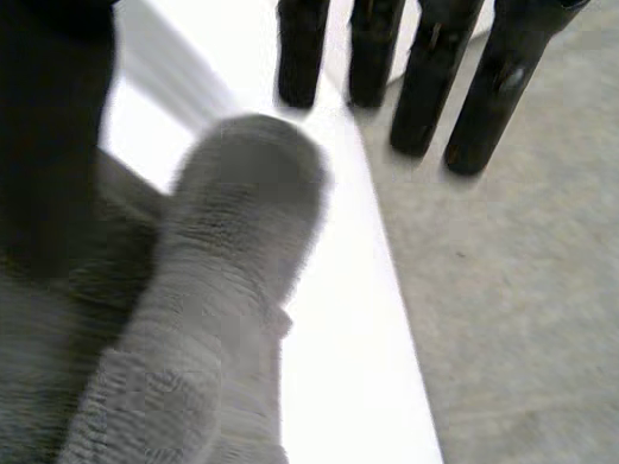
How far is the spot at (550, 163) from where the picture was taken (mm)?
661 mm

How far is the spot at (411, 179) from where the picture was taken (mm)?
768 mm

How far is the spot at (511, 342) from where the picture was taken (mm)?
601 mm

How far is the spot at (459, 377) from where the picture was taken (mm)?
615 mm

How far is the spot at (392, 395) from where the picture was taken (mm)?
518 mm

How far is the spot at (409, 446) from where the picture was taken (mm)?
506 mm

